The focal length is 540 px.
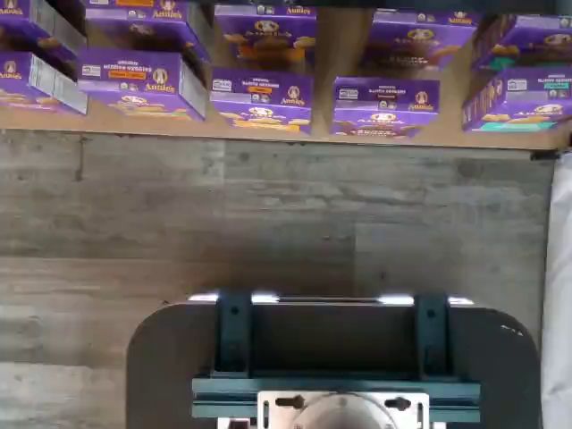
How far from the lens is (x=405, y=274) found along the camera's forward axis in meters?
0.997

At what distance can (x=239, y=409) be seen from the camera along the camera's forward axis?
0.604 meters

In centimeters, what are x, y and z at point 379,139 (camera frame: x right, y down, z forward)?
(14.6, -14.4, 91.8)

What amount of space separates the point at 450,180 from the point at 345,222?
20.8 cm

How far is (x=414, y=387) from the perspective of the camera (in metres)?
0.595

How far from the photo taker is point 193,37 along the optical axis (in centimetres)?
79.1

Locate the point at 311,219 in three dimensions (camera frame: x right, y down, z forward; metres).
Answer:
(0.033, -0.009, 1.001)

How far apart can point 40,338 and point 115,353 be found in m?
0.144

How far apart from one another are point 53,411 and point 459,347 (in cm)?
76.8

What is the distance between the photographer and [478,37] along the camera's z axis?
0.888m

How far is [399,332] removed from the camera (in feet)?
2.180

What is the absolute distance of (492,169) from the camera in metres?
0.991

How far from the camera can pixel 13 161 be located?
3.320ft

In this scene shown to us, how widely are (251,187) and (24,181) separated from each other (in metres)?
0.424

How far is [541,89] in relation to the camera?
71.9 cm

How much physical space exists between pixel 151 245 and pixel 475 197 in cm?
60.7

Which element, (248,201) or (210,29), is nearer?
(210,29)

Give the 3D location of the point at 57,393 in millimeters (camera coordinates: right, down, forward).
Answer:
(-441, 316, 1014)

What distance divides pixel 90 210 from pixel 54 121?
0.170 metres

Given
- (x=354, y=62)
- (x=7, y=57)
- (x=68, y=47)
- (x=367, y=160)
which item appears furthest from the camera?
(x=367, y=160)

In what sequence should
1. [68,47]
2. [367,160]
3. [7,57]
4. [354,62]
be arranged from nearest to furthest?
[7,57] → [68,47] → [354,62] → [367,160]

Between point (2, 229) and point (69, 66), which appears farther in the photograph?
point (2, 229)
